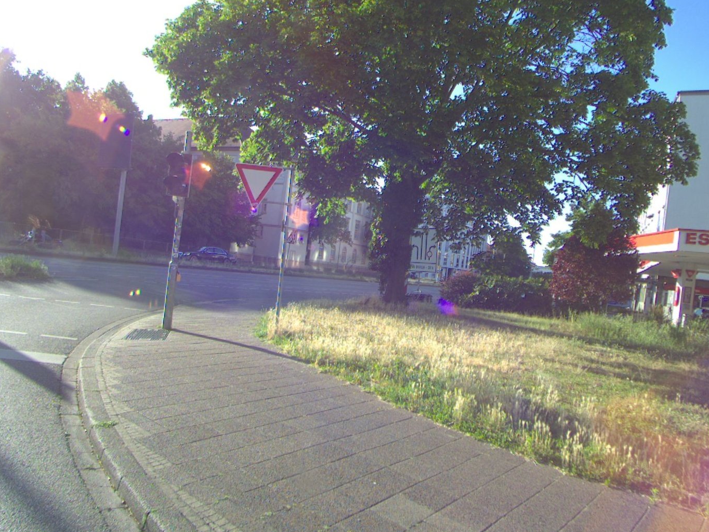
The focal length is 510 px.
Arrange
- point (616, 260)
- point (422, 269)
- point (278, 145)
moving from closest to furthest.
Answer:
point (278, 145) → point (616, 260) → point (422, 269)

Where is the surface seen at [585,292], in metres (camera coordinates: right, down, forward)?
(7.43, 0.82, 16.59)

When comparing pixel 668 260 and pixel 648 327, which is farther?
pixel 668 260

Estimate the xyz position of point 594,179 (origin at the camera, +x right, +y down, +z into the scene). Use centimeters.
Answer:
(534, -186, 1150)

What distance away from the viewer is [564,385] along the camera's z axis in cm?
665

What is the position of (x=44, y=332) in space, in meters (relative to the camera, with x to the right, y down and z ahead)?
(-4.81, 0.99, 7.90)

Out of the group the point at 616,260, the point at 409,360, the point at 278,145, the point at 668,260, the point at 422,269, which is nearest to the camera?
the point at 409,360

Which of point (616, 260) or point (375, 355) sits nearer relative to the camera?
point (375, 355)

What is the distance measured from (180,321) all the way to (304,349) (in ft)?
13.4

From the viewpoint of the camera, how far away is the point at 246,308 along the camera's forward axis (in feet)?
45.9

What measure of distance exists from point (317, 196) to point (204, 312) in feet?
14.0

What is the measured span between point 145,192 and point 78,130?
7.58 metres

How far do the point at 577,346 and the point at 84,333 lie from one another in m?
10.0

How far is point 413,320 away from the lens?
13003mm

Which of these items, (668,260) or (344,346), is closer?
(344,346)

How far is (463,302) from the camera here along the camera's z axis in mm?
21751

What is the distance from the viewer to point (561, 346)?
1111 cm

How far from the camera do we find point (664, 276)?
43.2 metres

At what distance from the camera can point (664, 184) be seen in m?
12.1

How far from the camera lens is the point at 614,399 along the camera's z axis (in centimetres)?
616

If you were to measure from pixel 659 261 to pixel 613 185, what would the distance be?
21497 millimetres

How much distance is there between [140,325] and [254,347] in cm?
308

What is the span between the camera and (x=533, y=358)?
8902mm
